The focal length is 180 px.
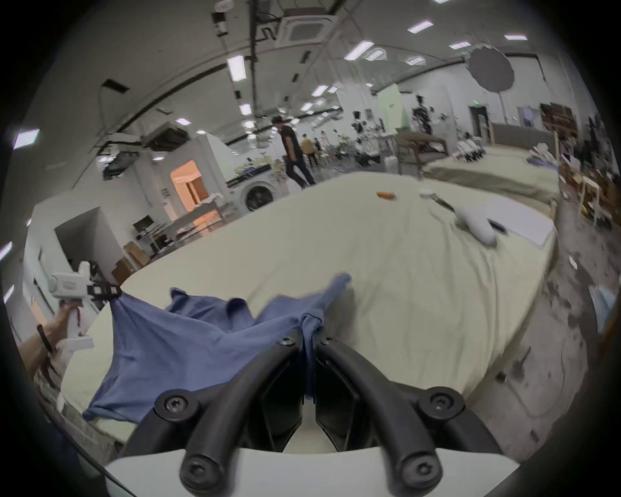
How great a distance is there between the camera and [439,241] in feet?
1.004

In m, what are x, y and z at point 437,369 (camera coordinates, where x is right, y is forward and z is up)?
(0.138, 0.140, -0.132)

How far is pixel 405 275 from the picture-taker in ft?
0.897

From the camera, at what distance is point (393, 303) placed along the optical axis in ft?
0.791

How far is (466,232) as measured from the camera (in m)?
0.290

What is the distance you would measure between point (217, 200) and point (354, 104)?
6538 millimetres

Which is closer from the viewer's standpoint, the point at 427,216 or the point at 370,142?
the point at 427,216

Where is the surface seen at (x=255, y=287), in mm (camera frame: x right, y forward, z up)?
(-124, 392, -86)

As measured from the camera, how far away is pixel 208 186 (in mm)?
6016

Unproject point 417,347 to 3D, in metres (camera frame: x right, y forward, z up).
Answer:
(0.126, 0.173, -0.116)

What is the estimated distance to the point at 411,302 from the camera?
0.229m

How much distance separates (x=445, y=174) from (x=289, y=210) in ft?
4.211

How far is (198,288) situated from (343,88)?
25.655 ft

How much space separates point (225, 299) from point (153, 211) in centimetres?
728.8

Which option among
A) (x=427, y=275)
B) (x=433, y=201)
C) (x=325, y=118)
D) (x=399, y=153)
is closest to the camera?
(x=427, y=275)

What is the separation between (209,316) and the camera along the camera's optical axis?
1.094 ft

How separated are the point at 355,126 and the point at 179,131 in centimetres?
569.2

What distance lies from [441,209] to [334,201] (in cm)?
41.6

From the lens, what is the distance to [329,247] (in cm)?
43.1

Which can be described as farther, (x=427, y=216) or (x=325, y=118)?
(x=325, y=118)

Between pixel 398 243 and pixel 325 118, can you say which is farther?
pixel 325 118

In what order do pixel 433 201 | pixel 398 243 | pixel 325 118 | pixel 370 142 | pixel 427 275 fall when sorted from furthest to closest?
pixel 325 118 → pixel 370 142 → pixel 433 201 → pixel 398 243 → pixel 427 275

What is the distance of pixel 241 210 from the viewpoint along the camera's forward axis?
2.120 m
